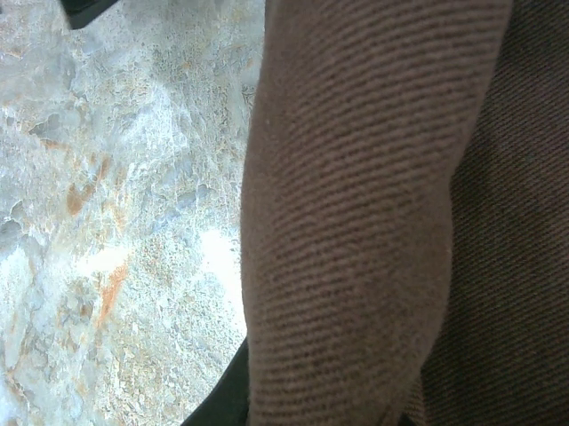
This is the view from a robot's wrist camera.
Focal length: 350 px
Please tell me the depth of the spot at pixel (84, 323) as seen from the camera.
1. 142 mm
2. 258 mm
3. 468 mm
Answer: 1. 142 mm
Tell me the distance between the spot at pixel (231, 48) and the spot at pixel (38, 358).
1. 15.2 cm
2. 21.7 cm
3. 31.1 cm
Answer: 1. 15.2 cm
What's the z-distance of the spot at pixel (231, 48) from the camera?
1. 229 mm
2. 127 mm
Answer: 2. 127 mm
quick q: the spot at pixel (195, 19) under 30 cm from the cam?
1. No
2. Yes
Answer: 2. Yes
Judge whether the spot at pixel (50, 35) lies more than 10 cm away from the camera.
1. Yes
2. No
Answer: 1. Yes
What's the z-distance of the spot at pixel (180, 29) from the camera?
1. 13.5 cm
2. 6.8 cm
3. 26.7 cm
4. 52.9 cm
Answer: 1. 13.5 cm
